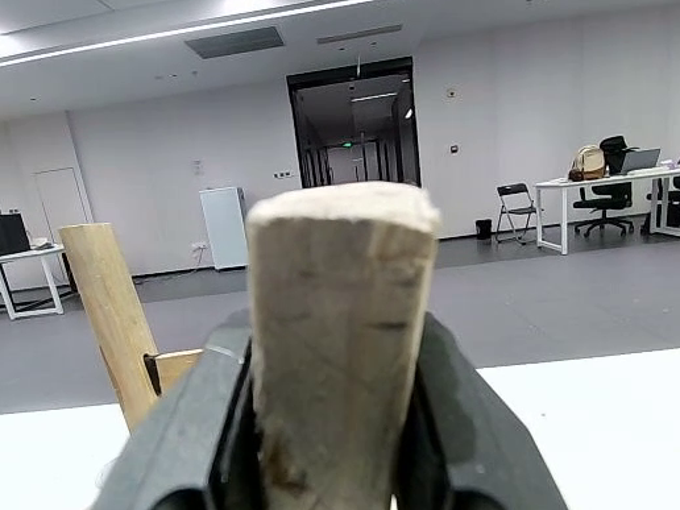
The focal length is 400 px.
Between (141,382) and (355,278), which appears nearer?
(355,278)

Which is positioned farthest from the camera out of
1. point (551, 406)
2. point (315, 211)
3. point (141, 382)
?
point (551, 406)

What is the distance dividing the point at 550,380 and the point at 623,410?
0.223 ft

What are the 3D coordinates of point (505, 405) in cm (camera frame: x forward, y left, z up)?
(6.2, -2.6, -2.4)

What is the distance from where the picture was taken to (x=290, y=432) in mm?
61

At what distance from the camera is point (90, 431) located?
0.40 meters

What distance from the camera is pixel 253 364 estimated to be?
0.06 m

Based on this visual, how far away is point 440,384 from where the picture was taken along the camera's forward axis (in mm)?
63

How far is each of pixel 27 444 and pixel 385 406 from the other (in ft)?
1.61

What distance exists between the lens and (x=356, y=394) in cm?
6.0

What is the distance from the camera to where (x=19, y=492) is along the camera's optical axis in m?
0.32

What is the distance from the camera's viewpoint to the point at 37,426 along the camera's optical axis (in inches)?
16.56

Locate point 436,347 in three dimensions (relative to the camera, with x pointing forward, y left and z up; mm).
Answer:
(71, -17, -17)

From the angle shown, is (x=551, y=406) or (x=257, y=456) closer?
(x=257, y=456)

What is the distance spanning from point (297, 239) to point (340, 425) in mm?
30

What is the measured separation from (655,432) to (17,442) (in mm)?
587

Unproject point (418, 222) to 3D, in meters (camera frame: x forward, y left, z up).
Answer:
(0.055, -0.011, 0.004)

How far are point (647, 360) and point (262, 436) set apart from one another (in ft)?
1.59

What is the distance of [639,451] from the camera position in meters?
0.29

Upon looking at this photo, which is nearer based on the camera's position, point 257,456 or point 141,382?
point 257,456

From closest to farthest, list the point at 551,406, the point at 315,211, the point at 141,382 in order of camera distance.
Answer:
the point at 315,211
the point at 141,382
the point at 551,406

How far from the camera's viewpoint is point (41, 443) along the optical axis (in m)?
0.39

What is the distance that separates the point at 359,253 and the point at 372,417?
2.7cm
